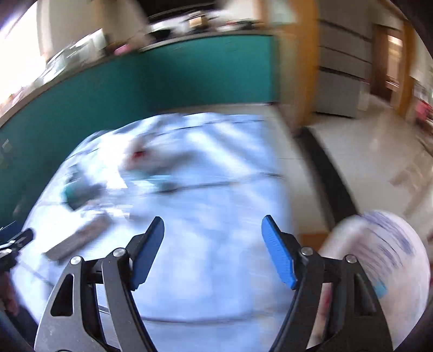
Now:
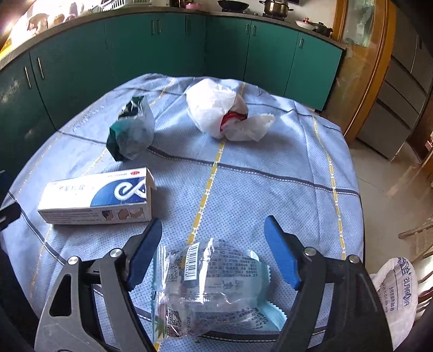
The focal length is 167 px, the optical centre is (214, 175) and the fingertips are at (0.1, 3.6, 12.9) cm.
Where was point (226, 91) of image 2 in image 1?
[130, 138]
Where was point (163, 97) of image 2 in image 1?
[100, 154]
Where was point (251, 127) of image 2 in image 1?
[157, 157]
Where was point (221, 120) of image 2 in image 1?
[132, 162]
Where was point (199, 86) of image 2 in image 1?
[112, 141]
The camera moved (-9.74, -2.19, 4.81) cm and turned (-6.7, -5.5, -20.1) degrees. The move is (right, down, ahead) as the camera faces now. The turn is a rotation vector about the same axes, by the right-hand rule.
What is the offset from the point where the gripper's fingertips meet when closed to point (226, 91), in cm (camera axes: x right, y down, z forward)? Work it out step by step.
In image 1: (130, 138)
Lens distortion: too large to triangulate
Estimated depth ≈ 17.7 cm
Right of the camera ≈ 1.5 cm
Down from the camera ≈ -9.8 cm
From the fingertips = (right, down, depth) - fingertips = (1.5, -9.8, 17.7) - (0.1, 3.6, 12.9) = (1.4, -13.4, 4.8) cm
Between the fingers? no
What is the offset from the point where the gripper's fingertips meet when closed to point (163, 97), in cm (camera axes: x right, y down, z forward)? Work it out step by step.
In image 1: (100, 154)
Lens distortion: too large to triangulate
Estimated depth ≈ 29.0 cm
Right of the camera ≈ -9.8 cm
Down from the camera ≈ -15.2 cm
From the fingertips = (right, down, depth) - fingertips = (-9.8, -15.2, 29.0) - (0.1, 3.6, 12.9) = (-9.9, -18.8, 16.1) cm
Between the fingers? no
